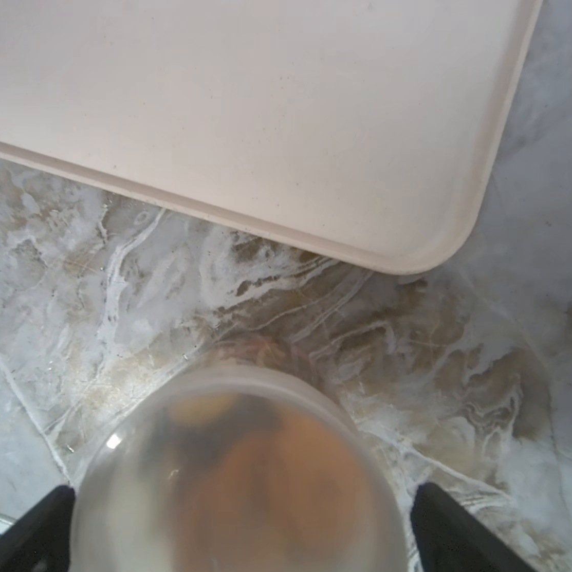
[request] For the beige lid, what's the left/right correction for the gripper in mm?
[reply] Approximately 29mm to the right.
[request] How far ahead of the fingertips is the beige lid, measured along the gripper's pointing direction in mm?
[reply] About 132mm along the axis.
